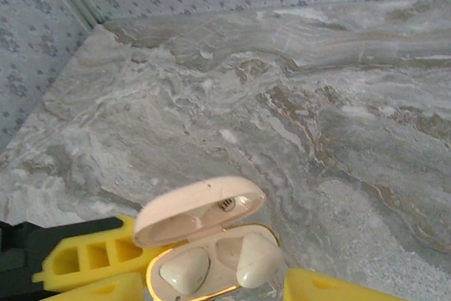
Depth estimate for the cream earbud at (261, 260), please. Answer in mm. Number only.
112
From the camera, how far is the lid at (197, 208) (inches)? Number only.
4.6
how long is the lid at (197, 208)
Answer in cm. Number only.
5.0
